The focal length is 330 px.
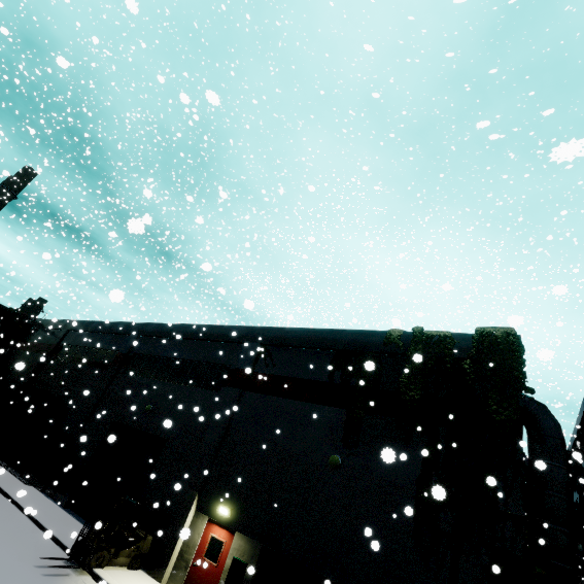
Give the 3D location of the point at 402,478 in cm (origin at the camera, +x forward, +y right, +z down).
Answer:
(1039, 352, 601)

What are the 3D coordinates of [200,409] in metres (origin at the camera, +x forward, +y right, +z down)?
(16.32, -4.55, 5.91)

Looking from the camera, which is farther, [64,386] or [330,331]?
[64,386]

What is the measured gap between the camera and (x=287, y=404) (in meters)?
14.1

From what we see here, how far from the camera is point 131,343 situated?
74.6 feet

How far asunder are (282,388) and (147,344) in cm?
1184

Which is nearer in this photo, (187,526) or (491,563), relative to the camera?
(491,563)

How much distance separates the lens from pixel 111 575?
11.1 meters

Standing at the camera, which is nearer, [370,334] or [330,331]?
[370,334]

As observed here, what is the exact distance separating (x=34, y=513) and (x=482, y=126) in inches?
525

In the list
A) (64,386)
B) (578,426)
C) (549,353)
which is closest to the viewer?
(549,353)

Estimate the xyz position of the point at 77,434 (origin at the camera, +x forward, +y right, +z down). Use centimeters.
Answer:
(1969, -1281, 858)

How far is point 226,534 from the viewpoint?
12.1 metres

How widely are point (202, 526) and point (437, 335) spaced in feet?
38.3

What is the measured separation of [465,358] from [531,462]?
3.55 m

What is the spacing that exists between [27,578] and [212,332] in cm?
1174

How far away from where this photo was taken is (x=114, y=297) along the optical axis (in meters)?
2.59

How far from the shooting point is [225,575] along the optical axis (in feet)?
36.7

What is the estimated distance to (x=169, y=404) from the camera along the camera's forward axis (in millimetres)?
17620

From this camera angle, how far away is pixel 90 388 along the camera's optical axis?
73.0ft

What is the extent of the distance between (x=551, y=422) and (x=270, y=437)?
32.4 ft

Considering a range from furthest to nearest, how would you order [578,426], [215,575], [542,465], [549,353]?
[578,426], [215,575], [542,465], [549,353]

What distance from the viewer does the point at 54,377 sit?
25.6 metres
